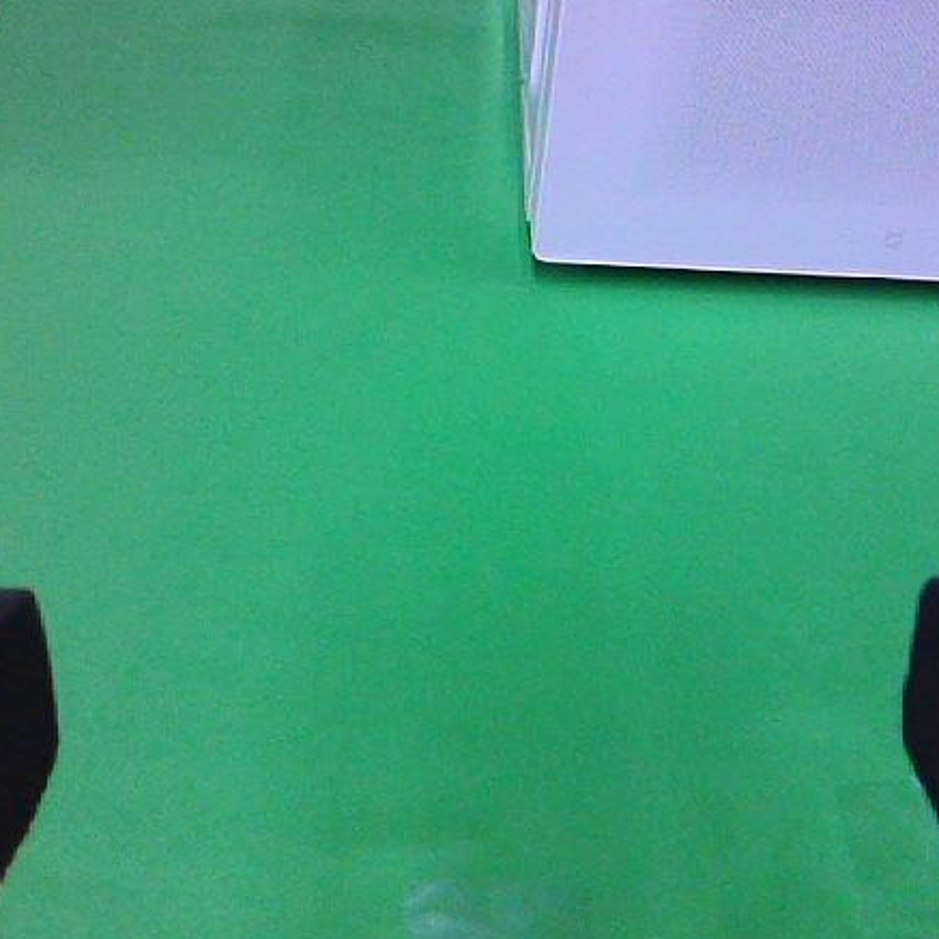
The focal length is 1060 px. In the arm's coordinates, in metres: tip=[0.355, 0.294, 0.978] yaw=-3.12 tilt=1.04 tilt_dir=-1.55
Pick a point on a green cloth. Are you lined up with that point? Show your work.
Green cloth: at (342, 456)
Going straight down, the gripper lands: below the picture
Error right in the picture ≈ -0.055 m
Error up in the picture ≈ 0.206 m
Picture right, in the arm's axes = (cos(yaw), sin(yaw)) = (cos(-3.12), sin(-3.12)) = (-1.000, -0.022)
Picture up, in the arm's axes = (-sin(yaw), cos(yaw)) = (0.022, -1.000)
Move = error right · picture right + error up · picture up = -0.055 · (-1.000, -0.022) + 0.206 · (0.022, -1.000) = (0.060, -0.205) m
New position = tip + move = (0.355, 0.294) + (0.060, -0.205) = (0.415, 0.089) m
Distance to move = √(0.060² + (-0.205)²) = 0.214 m
Lined up (within 0.02 m)? 0.214 ≥ 0.02, so no
